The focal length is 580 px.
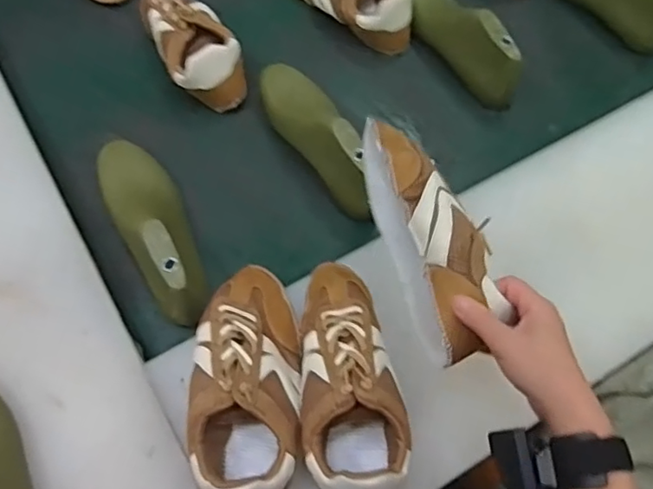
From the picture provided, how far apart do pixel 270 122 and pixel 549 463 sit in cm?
52.3

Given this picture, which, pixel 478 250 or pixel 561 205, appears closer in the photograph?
pixel 478 250

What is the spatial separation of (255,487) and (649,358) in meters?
0.435

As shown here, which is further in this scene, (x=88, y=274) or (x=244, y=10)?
(x=244, y=10)

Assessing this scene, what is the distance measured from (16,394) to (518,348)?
0.457 metres

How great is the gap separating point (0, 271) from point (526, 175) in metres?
0.587

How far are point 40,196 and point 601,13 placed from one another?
0.803m

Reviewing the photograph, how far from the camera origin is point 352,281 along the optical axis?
57.2 centimetres

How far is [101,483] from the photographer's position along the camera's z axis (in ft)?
1.714

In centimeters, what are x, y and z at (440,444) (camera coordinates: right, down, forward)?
(10.2, 17.8, 51.3)

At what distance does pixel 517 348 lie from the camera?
1.389 feet

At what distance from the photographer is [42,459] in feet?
1.728

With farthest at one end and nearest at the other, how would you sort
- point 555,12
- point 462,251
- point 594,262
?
point 555,12
point 594,262
point 462,251

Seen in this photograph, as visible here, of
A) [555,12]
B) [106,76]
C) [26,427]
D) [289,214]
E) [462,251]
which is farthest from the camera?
[555,12]

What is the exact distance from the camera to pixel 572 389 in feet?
1.315

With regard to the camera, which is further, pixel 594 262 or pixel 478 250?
pixel 594 262

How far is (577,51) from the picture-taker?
2.849 feet

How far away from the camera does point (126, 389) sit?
56.0cm

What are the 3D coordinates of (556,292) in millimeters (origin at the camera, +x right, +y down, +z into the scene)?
(236, 50, 598)

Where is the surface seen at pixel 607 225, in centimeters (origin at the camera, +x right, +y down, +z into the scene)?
(28.6, -1.9, 59.7)

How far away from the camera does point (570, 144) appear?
0.685m

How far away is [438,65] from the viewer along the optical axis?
0.829 metres

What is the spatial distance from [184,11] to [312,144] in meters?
0.265
